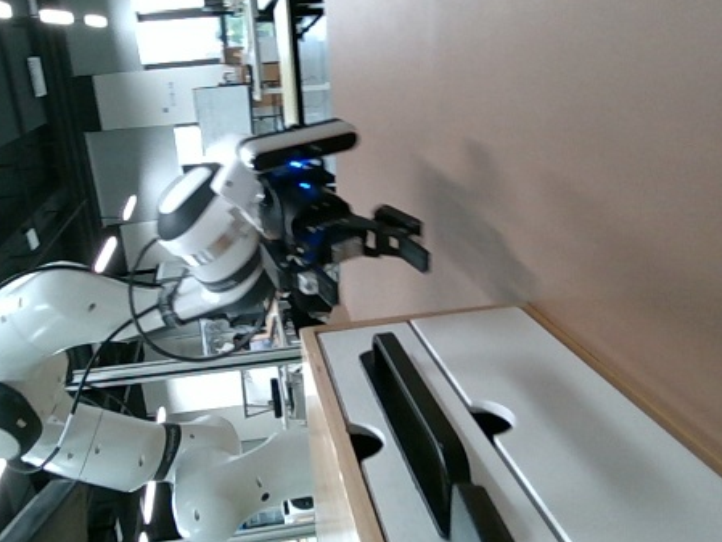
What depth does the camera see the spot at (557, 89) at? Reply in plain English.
47.9cm, roughly.
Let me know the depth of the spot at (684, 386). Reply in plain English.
It's 37.9cm away.
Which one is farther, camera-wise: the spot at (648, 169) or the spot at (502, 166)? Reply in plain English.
The spot at (502, 166) is farther.
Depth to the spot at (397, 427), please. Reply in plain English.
Approximately 38.1cm.
